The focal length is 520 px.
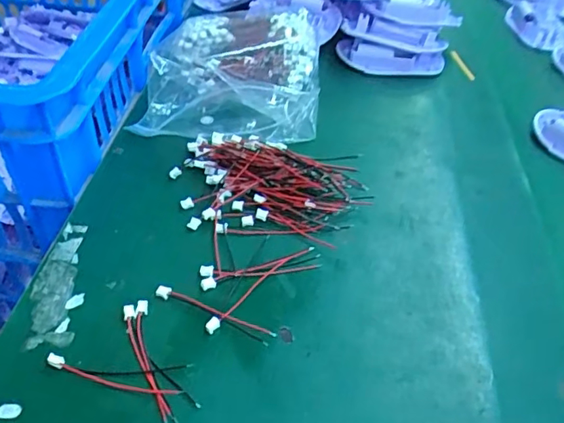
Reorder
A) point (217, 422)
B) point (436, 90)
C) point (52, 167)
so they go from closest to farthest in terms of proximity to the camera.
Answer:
point (217, 422) < point (52, 167) < point (436, 90)

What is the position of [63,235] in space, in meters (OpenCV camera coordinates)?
(-0.135, 0.015, 0.324)

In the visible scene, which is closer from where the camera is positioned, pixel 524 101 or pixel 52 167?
pixel 52 167

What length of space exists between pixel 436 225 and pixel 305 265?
0.091 meters

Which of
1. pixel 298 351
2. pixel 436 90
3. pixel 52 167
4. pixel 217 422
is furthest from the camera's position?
pixel 436 90

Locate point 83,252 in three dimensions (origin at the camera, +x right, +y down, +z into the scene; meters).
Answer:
(-0.118, 0.024, 0.313)

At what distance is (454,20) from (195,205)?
1.028 ft

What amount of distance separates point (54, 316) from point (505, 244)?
10.44 inches

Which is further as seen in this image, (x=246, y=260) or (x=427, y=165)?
(x=427, y=165)

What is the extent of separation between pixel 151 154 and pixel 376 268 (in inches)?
7.19

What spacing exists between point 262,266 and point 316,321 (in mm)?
47

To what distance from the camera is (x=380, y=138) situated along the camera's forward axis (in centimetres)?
39.3

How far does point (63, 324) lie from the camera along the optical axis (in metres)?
0.276

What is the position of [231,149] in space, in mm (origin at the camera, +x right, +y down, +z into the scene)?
(-34, -43, 361)

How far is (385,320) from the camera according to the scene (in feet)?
0.928

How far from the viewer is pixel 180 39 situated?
0.432 m

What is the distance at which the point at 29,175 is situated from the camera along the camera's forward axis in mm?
347

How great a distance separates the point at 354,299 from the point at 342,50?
0.267 m

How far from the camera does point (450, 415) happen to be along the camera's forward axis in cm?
24.8

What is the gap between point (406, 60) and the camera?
1.497ft

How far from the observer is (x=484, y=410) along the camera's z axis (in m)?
0.247

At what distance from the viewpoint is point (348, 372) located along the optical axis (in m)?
0.263

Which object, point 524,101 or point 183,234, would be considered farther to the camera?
point 524,101
